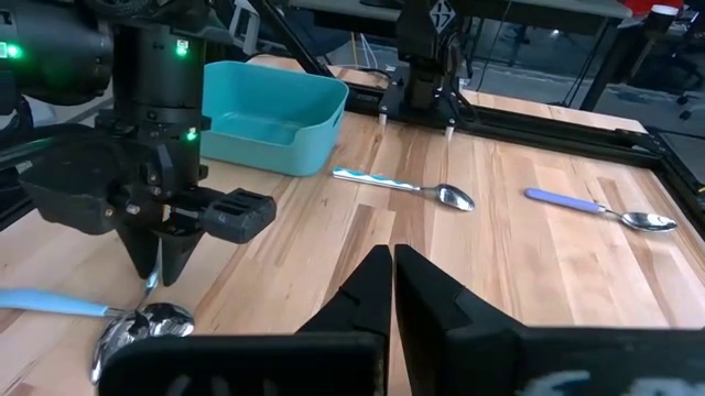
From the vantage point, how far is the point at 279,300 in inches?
12.28

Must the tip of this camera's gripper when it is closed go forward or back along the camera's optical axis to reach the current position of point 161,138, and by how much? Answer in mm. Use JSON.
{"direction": "forward", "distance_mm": 126}

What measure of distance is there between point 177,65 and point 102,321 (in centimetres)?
21.0

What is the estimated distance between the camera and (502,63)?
3.425 metres

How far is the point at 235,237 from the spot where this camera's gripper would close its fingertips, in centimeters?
16.9

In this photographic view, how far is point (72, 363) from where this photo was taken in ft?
0.841

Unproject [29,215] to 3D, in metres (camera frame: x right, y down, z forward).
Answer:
(-0.336, 0.016, 0.360)

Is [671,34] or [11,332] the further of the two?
[671,34]

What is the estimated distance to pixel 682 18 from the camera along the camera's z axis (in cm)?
170.6

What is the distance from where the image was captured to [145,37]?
21.3 cm

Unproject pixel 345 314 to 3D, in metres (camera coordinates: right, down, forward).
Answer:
(-0.002, 0.020, 0.064)

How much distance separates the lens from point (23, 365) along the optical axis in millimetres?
253

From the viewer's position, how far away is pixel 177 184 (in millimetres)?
253

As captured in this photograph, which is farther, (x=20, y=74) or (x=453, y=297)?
(x=20, y=74)

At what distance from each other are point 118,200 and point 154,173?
0.095 feet

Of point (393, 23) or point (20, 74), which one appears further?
point (393, 23)

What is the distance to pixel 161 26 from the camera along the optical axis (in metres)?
0.214

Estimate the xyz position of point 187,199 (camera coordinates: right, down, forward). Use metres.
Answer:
(-0.125, 0.000, 0.260)

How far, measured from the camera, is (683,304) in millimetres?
346

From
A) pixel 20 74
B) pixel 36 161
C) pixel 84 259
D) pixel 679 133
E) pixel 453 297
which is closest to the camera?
pixel 453 297

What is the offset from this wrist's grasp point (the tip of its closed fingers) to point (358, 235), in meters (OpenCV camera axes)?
(-0.011, 0.020, 0.271)

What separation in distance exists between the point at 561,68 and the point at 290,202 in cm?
367.3

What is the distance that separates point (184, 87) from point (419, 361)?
0.771 feet

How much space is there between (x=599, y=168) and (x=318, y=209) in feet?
1.397

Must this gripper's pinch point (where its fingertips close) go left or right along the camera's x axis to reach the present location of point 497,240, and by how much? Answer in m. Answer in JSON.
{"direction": "right", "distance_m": 0.142}

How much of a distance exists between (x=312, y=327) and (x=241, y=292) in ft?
0.917

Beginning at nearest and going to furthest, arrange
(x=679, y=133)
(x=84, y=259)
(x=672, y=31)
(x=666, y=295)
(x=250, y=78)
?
(x=84, y=259) < (x=666, y=295) < (x=250, y=78) < (x=672, y=31) < (x=679, y=133)
